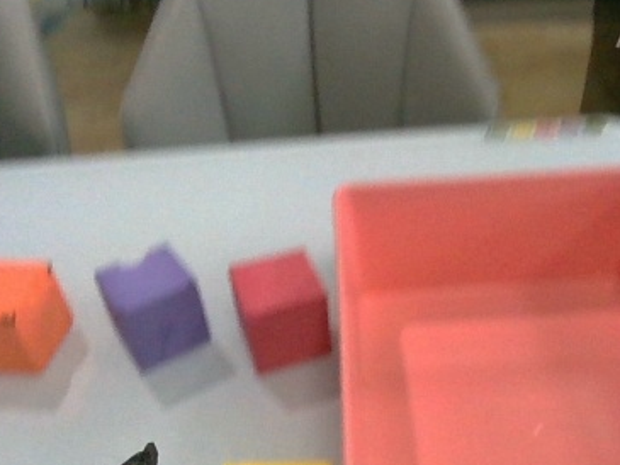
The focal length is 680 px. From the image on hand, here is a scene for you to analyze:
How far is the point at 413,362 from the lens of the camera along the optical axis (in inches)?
20.11

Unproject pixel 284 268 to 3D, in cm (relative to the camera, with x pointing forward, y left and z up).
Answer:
(52.0, 1.9, -2.9)

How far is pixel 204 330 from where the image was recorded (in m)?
0.527

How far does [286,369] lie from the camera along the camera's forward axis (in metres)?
0.515

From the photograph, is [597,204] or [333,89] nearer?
[597,204]

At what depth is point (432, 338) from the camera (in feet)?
1.739

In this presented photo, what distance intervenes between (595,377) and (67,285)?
46.1 cm

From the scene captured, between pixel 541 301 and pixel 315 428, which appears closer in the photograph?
pixel 315 428

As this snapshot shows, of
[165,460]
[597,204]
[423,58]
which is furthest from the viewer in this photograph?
[423,58]

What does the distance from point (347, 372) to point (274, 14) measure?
0.701m

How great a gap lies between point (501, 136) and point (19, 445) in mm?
608

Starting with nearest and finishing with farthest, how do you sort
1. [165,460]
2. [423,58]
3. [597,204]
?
[165,460] < [597,204] < [423,58]

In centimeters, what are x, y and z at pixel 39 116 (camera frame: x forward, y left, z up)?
(91.5, 34.6, 14.7)

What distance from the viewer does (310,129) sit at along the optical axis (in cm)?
101.3

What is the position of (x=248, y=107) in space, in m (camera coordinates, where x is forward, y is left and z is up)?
(0.982, 0.084, 0.173)

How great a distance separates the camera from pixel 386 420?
46.7 centimetres

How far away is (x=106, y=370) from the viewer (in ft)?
1.755

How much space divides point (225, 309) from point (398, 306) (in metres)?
0.148

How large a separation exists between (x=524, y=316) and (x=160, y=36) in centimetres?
60.8

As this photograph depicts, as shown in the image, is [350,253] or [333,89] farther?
[333,89]

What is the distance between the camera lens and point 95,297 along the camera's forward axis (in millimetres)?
611

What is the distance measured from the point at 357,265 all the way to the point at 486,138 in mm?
345

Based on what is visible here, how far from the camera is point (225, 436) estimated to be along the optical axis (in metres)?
0.469
